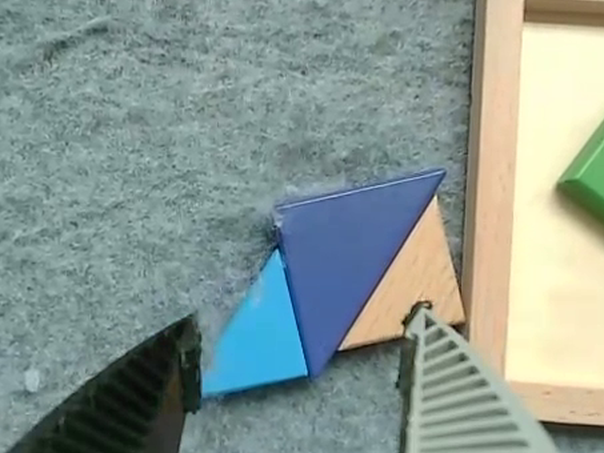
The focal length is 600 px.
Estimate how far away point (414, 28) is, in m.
0.170
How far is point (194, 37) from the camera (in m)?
0.172
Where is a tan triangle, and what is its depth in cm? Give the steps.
Position in the image: (410, 291)
Edges: (385, 272), (463, 321)
Apparent span = √((463 − 385)² + (321 − 272)²) = 92 px
Actual span ≈ 2.4 cm
Depth = focal length × actual span ÷ apparent span = 600 × 2.4 ÷ 92 = 15.7 cm
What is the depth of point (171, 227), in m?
0.169
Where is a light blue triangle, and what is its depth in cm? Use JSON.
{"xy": [260, 339], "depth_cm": 15.8}
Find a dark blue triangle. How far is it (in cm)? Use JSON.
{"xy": [347, 245], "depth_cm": 15.8}
